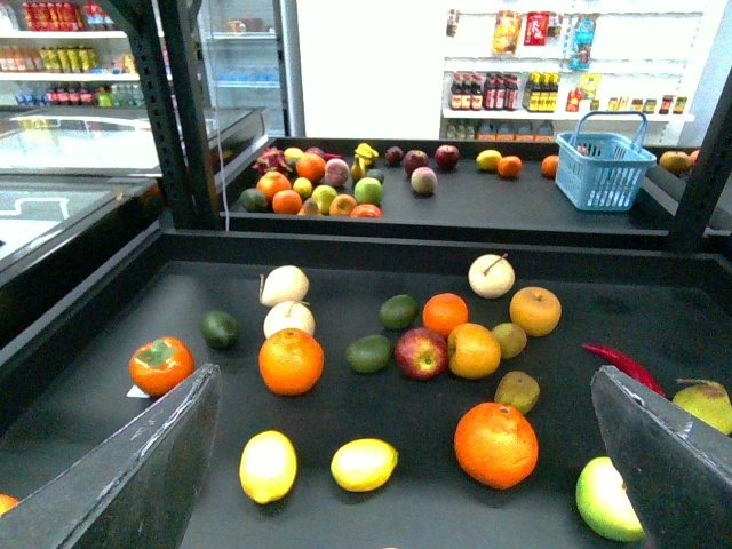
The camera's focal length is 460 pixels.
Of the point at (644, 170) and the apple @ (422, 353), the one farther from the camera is the point at (644, 170).
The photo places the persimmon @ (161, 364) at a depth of 67.2 centimeters.
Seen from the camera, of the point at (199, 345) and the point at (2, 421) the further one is the point at (199, 345).
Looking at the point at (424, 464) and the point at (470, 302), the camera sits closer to the point at (424, 464).
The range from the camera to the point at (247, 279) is 101.3 centimeters.
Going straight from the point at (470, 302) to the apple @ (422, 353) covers 25.5 centimeters.
